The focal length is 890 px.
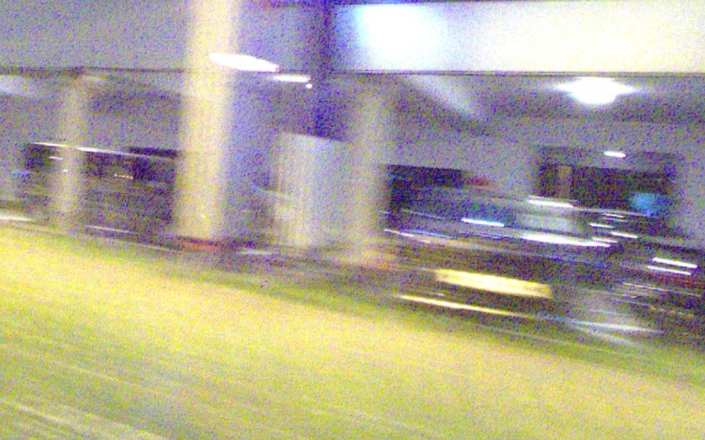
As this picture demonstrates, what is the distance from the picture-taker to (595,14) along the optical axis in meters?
12.4

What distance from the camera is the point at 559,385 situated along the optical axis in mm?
6738

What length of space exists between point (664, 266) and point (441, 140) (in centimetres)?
1303

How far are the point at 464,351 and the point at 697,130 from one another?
18.2m

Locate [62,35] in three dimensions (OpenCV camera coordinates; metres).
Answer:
(-5.39, -3.31, 15.80)

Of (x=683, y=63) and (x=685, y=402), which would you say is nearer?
(x=685, y=402)

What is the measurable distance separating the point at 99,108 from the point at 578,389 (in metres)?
22.9

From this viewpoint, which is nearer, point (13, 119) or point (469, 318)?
point (469, 318)

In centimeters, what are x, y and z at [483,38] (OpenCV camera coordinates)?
(179, -249, 1290)

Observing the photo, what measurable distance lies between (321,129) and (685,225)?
1435 centimetres

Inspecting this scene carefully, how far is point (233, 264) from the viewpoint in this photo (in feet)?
34.3

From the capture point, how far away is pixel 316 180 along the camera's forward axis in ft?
40.6

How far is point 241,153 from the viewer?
10.3 metres

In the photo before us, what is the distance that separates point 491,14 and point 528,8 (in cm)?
50

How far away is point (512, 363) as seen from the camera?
7259 millimetres

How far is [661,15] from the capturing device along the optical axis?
12082 millimetres

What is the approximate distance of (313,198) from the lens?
40.5 feet

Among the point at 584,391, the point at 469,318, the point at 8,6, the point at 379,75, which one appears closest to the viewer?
the point at 584,391

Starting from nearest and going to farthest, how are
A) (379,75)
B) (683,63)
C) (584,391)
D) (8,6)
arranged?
1. (584,391)
2. (683,63)
3. (379,75)
4. (8,6)

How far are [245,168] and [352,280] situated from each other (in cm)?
226

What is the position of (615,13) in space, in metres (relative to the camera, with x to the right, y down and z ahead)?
(3.39, -2.64, 12.28)

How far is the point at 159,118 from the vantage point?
28100 millimetres

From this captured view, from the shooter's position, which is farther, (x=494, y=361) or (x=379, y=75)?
(x=379, y=75)
